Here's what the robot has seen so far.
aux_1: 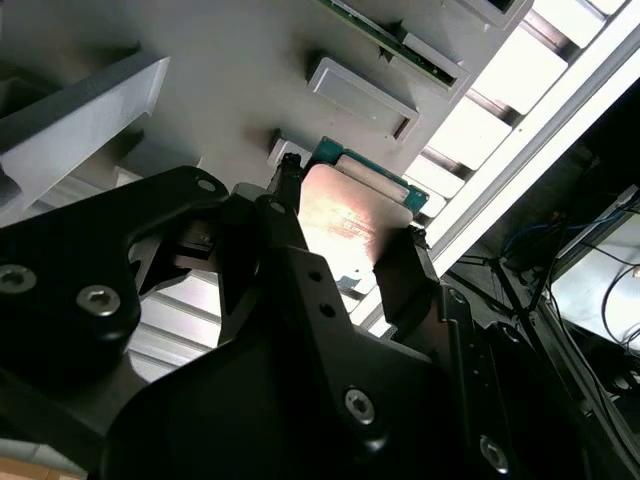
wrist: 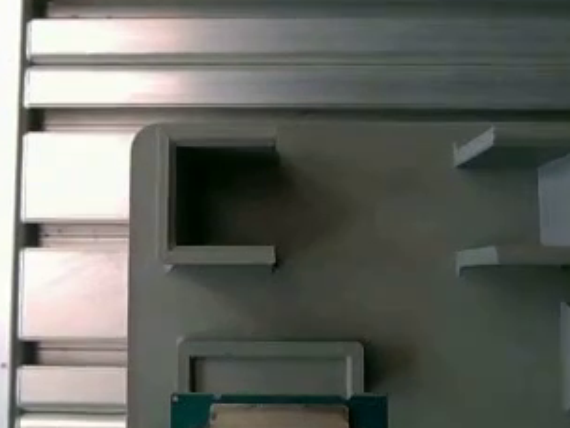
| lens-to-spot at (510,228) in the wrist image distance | 25.0 cm |
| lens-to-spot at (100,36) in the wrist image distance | 25.6 cm |
